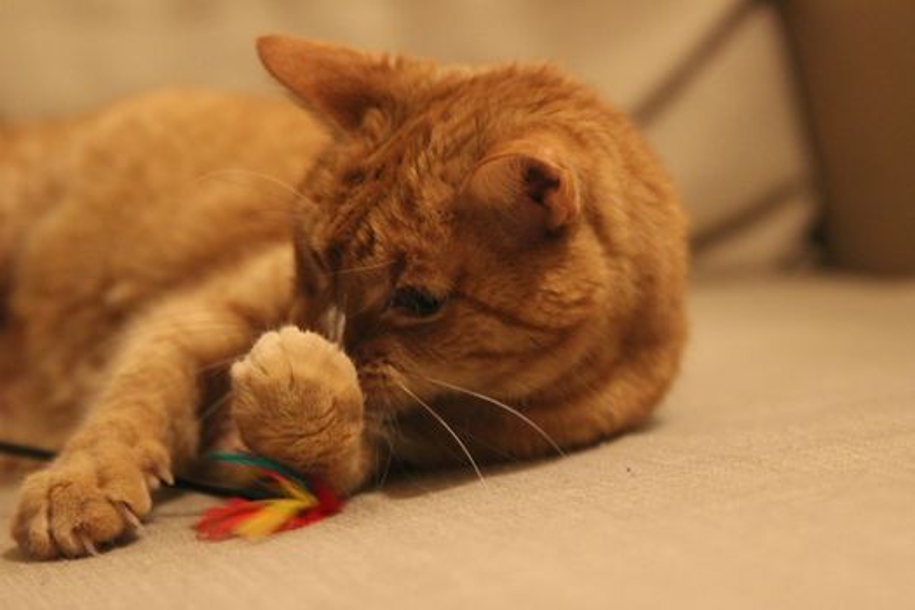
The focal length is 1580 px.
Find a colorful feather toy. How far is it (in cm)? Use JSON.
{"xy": [269, 508], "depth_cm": 44.2}
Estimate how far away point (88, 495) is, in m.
0.435
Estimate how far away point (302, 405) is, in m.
0.439
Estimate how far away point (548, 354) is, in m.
0.470
